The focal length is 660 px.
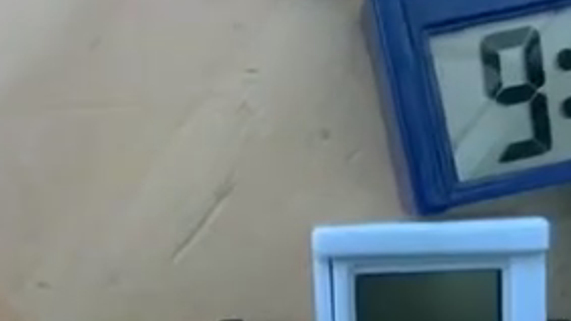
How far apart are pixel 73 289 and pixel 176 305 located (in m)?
0.017

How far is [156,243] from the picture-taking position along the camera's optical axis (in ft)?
0.356

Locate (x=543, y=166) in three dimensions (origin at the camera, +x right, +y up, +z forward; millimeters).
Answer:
(38, -1, 95)

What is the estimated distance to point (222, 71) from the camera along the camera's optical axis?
109 mm

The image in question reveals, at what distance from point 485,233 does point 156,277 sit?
0.175ft

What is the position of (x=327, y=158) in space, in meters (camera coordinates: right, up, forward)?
(0.007, 0.000, 0.108)

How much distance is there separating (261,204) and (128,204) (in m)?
0.022

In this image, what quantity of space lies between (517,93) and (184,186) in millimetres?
54

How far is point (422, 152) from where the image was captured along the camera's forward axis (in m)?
0.094

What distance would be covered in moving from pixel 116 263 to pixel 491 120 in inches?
2.51

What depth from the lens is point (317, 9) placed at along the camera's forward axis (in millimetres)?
109

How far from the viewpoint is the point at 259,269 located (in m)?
0.108

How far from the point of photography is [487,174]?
0.311 ft

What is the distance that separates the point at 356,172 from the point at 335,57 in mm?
19

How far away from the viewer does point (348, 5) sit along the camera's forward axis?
0.109m

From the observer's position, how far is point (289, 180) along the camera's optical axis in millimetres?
108

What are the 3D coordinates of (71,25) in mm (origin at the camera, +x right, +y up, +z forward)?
(-34, 21, 110)

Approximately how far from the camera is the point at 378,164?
10.8cm
